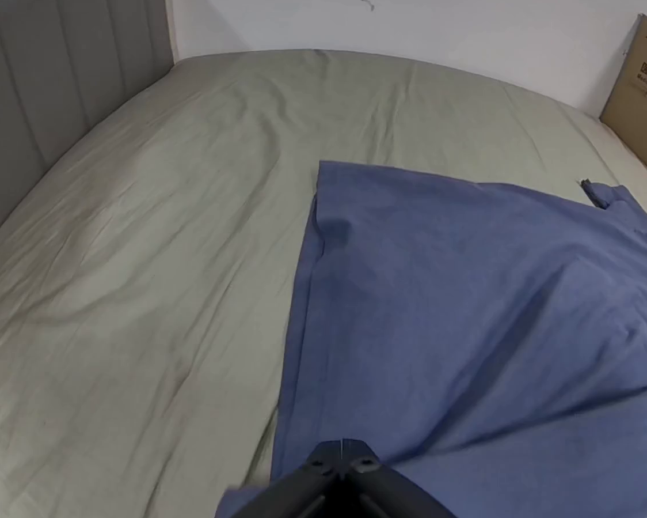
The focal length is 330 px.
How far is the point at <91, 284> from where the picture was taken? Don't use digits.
two hundred seventy-two millimetres
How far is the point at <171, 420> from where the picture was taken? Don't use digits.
one hundred ninety-two millimetres
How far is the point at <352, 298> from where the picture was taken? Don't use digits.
two hundred sixty-one millimetres
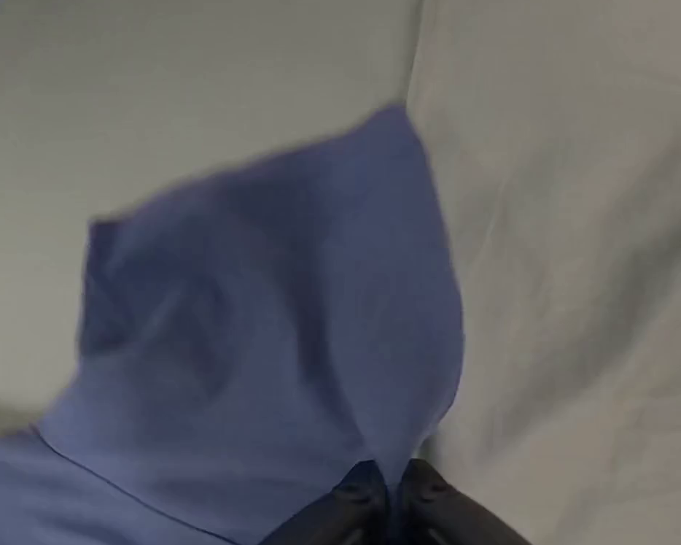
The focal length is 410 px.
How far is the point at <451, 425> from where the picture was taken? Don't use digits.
one hundred forty-three millimetres
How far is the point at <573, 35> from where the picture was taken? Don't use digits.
two hundred eight millimetres
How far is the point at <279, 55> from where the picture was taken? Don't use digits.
two hundred thirty-one millimetres
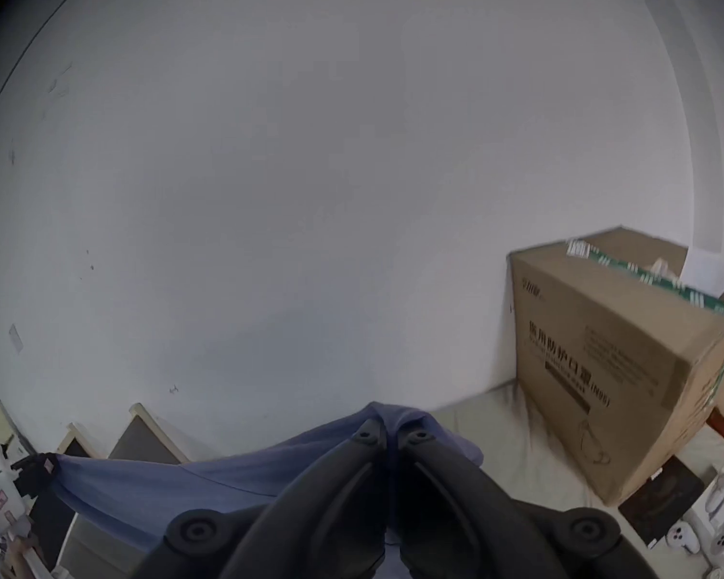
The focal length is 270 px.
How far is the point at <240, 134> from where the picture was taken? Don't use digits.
six hundred eleven millimetres
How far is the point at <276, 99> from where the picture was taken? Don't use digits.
five hundred eighty-seven millimetres
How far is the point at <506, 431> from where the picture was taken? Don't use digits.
seven hundred twenty millimetres
